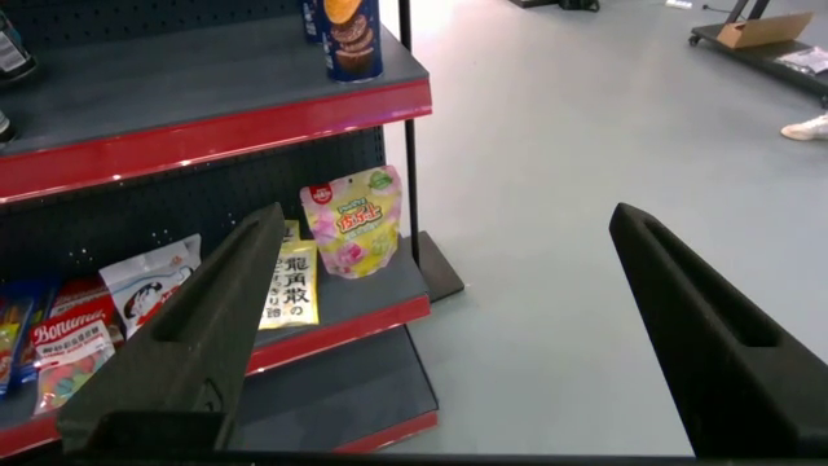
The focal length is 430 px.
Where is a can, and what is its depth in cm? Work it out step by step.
Pixel: (349, 18)
Edge pixels: (323, 42), (379, 38)
Size in the image = √((379 - 323)² + (42 - 38)²) = 56 px
True size ≈ 6.0 cm
Distance from the camera = focal length × true size / size in the image = 430 × 6.0 / 56 = 46.1 cm
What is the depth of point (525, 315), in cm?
135.6
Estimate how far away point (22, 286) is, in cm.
77.5
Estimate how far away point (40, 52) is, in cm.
58.5
